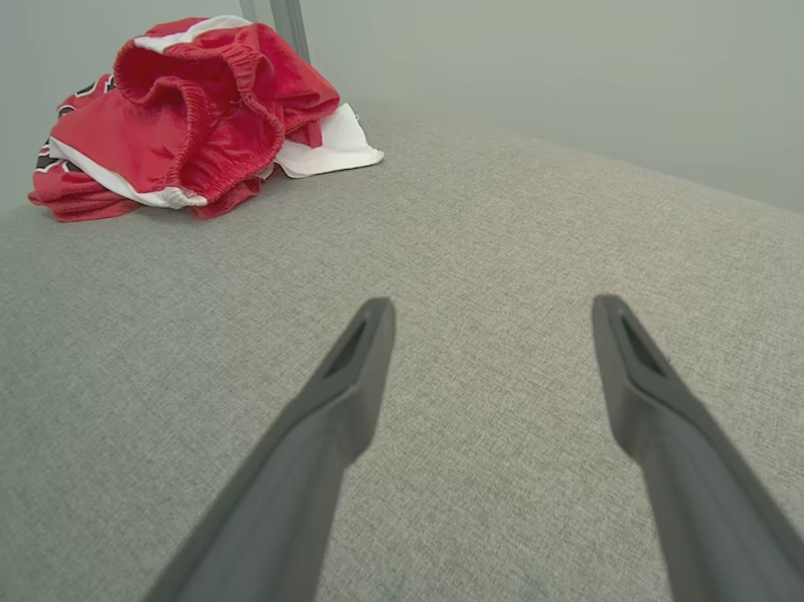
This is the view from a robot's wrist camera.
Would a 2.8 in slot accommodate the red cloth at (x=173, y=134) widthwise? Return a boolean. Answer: false
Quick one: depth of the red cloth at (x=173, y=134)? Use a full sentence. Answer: The distance between the lens and the red cloth at (x=173, y=134) is 13.8 in.
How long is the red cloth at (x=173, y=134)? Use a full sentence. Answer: Along its longest axis, the red cloth at (x=173, y=134) measures 8.4 in.
